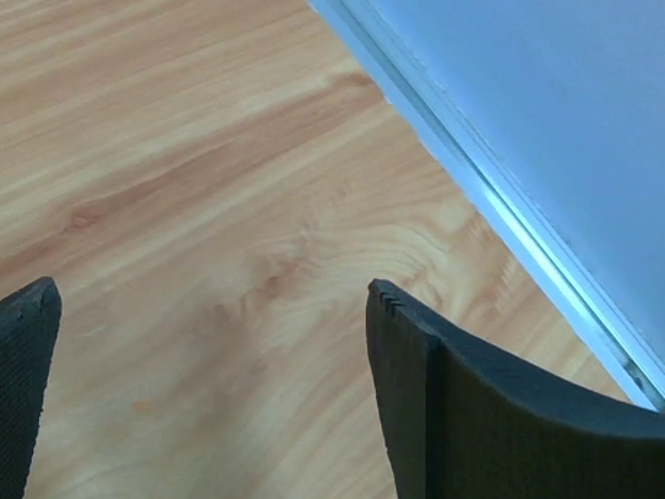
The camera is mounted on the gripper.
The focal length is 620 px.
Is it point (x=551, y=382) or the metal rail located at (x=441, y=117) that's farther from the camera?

the metal rail located at (x=441, y=117)

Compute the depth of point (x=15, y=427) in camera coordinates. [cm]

about 11.2 centimetres

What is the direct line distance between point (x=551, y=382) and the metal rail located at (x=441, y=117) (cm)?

about 24.3 centimetres

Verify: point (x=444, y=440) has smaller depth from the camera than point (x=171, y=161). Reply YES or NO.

YES

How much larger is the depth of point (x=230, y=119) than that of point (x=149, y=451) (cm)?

about 5.7 centimetres

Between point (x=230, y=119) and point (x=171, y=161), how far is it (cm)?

about 3.3 centimetres

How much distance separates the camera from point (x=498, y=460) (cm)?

about 8.0 centimetres

